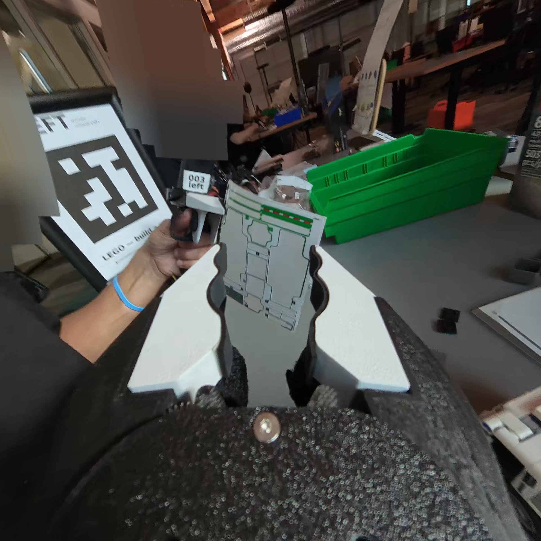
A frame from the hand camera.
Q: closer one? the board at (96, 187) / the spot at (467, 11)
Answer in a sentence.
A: Between the board at (96, 187) and the spot at (467, 11), the lens is nearest to the board at (96, 187).
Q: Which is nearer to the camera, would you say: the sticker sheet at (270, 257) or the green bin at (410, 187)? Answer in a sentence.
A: Of the two, the sticker sheet at (270, 257) and the green bin at (410, 187), the one nearest the camera is the sticker sheet.
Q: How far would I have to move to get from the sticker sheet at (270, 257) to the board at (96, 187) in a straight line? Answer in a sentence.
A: Between the sticker sheet at (270, 257) and the board at (96, 187), the distance is 404mm.
